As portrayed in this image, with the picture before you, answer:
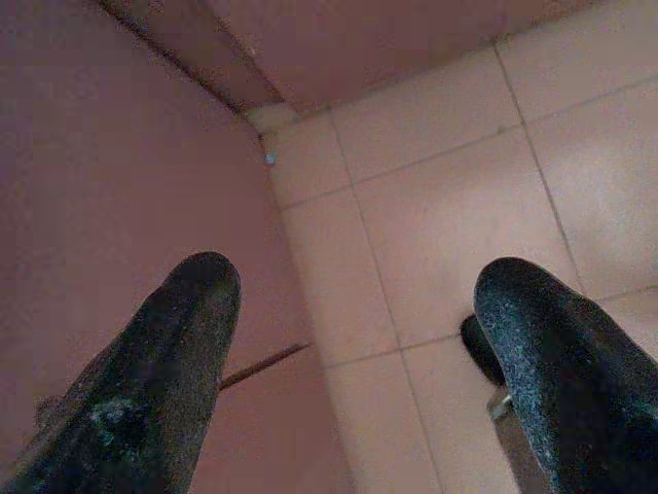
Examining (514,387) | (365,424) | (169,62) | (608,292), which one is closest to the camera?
(514,387)

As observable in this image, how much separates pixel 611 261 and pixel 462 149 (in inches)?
11.46

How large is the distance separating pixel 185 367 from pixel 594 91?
2.521 ft

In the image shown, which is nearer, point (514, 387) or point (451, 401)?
point (514, 387)

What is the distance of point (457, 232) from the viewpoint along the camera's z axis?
694 millimetres

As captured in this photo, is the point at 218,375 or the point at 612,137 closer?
the point at 218,375

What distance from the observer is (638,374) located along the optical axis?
0.197ft

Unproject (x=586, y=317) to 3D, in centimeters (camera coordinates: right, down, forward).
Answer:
(4.5, 1.2, 7.1)

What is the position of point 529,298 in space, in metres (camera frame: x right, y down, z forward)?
(0.040, 0.010, 0.082)

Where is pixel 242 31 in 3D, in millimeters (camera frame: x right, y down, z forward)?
(-107, -267, 497)

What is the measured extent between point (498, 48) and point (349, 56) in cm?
26.7

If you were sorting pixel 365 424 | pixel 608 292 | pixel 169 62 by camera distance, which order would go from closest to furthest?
pixel 169 62 < pixel 608 292 < pixel 365 424

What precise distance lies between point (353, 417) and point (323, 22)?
2.069 ft

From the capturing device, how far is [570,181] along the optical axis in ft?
2.121

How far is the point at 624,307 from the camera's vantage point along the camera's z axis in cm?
62.0

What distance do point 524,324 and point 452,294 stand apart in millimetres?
638

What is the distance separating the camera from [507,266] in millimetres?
94

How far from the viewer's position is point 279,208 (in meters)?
0.783

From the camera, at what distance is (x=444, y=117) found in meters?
0.702

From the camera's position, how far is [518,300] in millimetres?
85

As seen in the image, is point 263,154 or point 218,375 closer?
point 218,375

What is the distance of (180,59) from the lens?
56.5 centimetres

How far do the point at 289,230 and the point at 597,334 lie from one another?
730 mm
